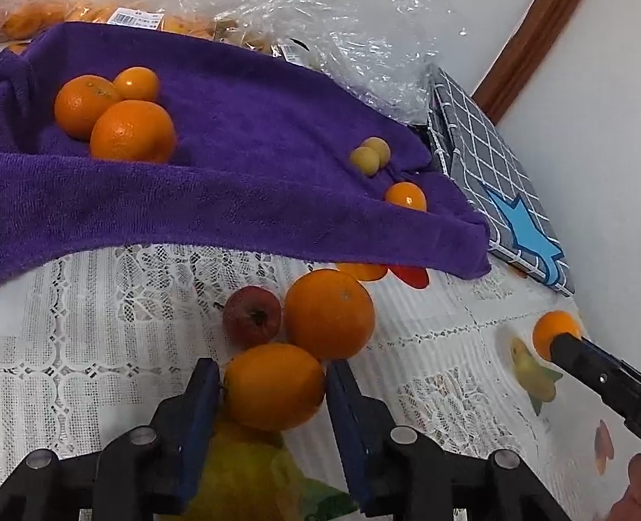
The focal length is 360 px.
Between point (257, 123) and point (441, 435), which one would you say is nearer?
point (441, 435)

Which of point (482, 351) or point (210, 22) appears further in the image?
point (210, 22)

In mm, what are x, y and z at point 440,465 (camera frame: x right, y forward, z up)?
(28, 67, -45)

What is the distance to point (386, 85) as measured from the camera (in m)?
0.37

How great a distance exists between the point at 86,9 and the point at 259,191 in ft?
1.07

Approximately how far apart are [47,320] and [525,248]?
0.41 m

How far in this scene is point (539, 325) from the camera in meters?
0.18

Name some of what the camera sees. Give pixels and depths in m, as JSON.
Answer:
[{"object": "purple towel", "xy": [220, 178], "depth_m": 0.141}, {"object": "large orange", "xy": [330, 314], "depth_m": 0.138}, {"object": "loose orange", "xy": [275, 386], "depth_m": 0.107}, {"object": "small red apple", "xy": [252, 317], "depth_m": 0.128}]

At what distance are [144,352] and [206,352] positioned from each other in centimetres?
2.5

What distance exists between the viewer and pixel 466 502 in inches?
2.52

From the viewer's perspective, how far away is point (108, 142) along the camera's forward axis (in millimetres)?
129

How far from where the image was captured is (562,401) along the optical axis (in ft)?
0.79

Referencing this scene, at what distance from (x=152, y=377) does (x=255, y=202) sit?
86 mm

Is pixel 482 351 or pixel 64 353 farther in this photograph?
pixel 482 351

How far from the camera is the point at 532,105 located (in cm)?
58.2

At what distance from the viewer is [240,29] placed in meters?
0.33

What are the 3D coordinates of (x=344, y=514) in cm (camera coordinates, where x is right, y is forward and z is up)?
(1.3, 11.0, -9.5)

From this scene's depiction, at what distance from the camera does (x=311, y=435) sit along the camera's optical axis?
0.417 feet
